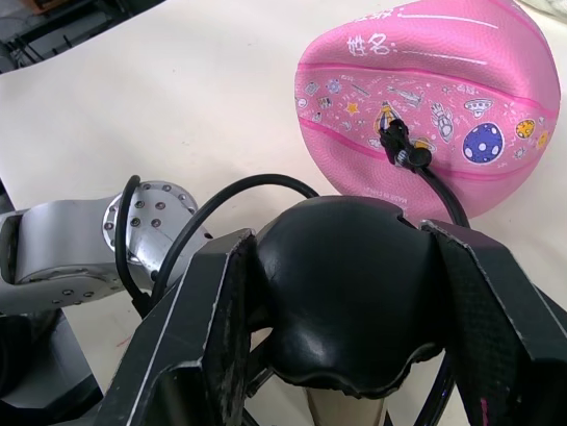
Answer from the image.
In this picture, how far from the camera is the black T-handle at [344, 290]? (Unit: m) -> 0.076 metres.
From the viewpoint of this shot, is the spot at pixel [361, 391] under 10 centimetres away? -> Yes.
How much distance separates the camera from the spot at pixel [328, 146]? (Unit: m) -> 0.280 metres.
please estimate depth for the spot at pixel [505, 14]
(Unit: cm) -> 21.7 centimetres.
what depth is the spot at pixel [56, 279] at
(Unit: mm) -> 233 millimetres.
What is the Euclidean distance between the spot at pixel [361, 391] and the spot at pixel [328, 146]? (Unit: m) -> 0.225 metres.
